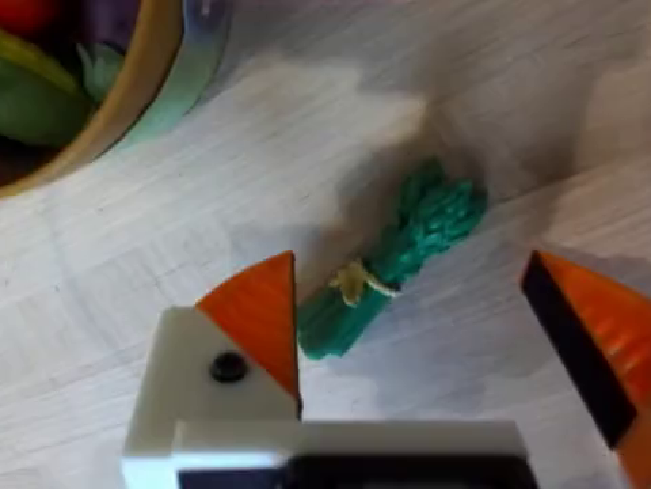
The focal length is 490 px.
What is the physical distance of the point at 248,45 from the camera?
0.207 m

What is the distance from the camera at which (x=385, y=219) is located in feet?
0.715

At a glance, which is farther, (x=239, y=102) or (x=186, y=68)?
(x=239, y=102)

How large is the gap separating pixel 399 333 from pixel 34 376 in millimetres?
202

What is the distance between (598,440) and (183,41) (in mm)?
241

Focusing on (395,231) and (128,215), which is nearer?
(395,231)

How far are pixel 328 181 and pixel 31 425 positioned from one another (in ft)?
0.735

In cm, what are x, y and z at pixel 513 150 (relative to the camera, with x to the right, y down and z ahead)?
(7.5, -3.8, 20.5)

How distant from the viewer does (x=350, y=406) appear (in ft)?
0.803

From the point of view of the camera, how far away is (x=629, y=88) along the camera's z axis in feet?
0.637

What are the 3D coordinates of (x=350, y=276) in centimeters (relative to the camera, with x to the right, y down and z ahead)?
(1.0, 1.3, 20.6)

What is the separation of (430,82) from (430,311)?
99 mm

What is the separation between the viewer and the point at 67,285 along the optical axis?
247 millimetres

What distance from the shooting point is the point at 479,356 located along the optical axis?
0.229 metres

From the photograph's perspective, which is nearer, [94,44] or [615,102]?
[94,44]

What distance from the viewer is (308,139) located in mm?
213

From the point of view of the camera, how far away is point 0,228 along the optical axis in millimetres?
244

